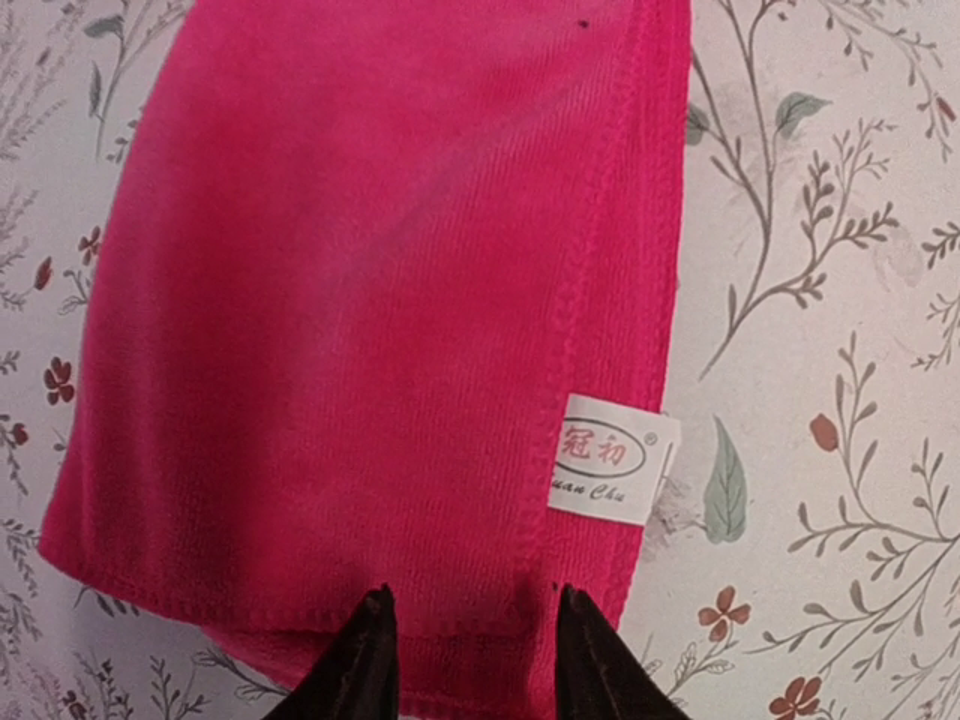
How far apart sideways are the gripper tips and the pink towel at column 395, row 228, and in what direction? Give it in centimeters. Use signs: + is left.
+1.8

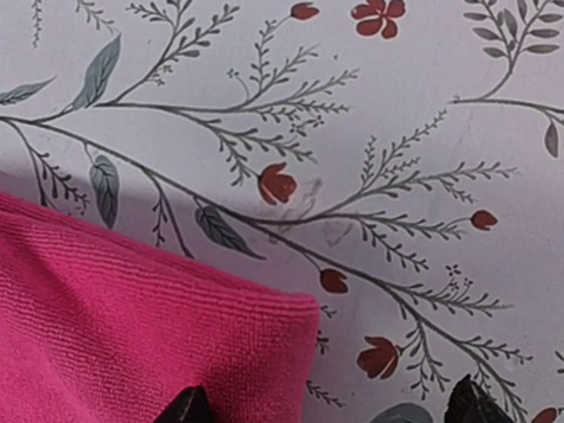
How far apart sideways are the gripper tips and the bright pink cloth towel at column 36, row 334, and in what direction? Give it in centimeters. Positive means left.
+7.4

